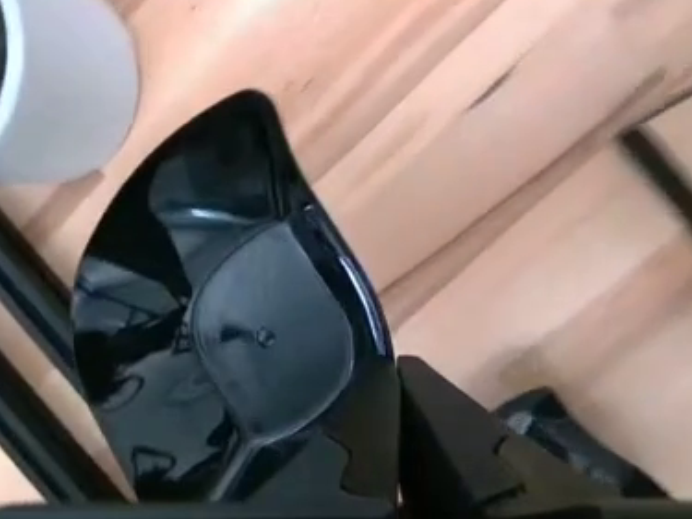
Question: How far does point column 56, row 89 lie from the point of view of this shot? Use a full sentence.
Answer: From where the picture was taken, point column 56, row 89 is about 22.5 cm away.

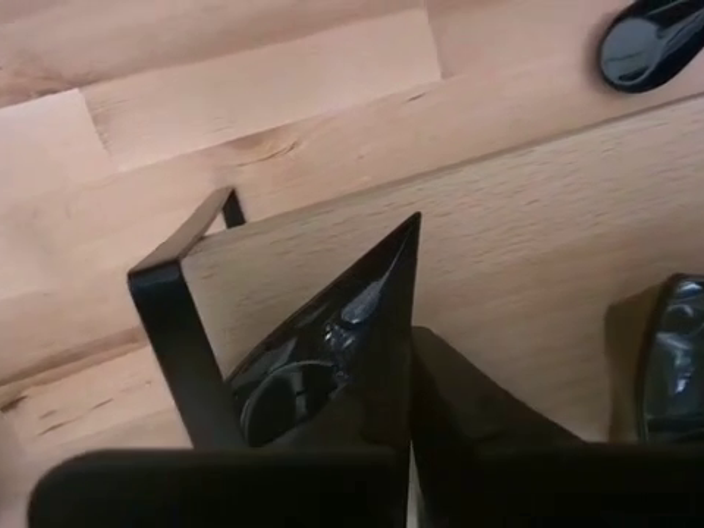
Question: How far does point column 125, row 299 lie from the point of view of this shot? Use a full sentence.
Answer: From where the picture was taken, point column 125, row 299 is about 27.1 cm away.

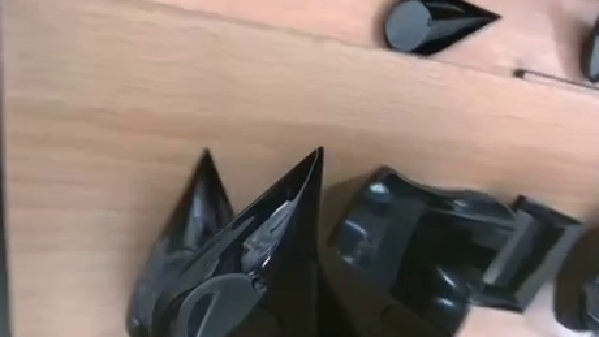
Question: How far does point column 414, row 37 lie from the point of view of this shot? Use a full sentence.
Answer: From where the picture was taken, point column 414, row 37 is about 34.0 cm away.

